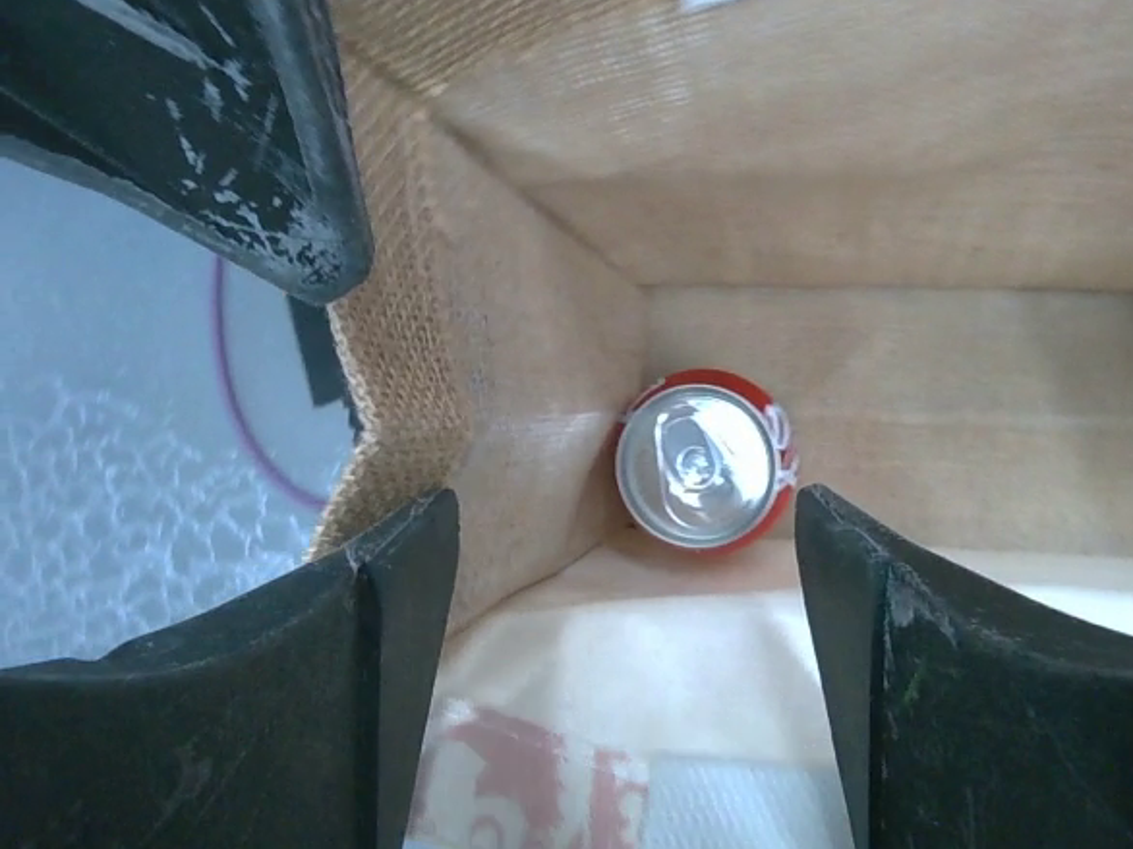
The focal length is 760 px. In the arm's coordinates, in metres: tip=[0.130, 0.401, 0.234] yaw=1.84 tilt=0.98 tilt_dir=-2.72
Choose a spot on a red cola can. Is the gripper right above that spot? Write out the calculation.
Red cola can: at (706, 461)
Going straight down, the gripper lands at: (701, 485)
Offset right in the image ≈ 0.001 m
Offset up in the image ≈ 0.008 m
Image right, in the arm's axes = (cos(yaw), sin(yaw)) = (cos(1.84), sin(1.84)) = (-0.266, 0.964)
Image up, in the arm's axes = (-sin(yaw), cos(yaw)) = (-0.964, -0.266)
Move = offset right × image right + offset up × image up = 0.001 × (-0.266, 0.964) + 0.008 × (-0.964, -0.266) = (-0.008, -0.001) m
Target = tip + move = (0.130, 0.401) + (-0.008, -0.001) = (0.122, 0.400) m
Length of the move = √((-0.008)² + (-0.001)²) = 0.008 m
Lined up (within 0.02 m)? 0.008 < 0.02, so yes
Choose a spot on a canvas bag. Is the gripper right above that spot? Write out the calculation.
Canvas bag: at (909, 186)
Going straight down, the gripper lands at: (701, 485)
Offset right in the image ≈ 0.069 m
Offset up in the image ≈ 0.096 m
Image right, in the arm's axes = (cos(yaw), sin(yaw)) = (cos(1.84), sin(1.84)) = (-0.266, 0.964)
Image up, in the arm's axes = (-sin(yaw), cos(yaw)) = (-0.964, -0.266)
Move = offset right × image right + offset up × image up = 0.069 × (-0.266, 0.964) + 0.096 × (-0.964, -0.266) = (-0.111, 0.041) m
Target = tip + move = (0.130, 0.401) + (-0.111, 0.041) = (0.019, 0.442) m
Length of the move = √((-0.111)² + 0.041²) = 0.118 m
Lined up (within 0.02 m)? 0.118 ≥ 0.02, so no
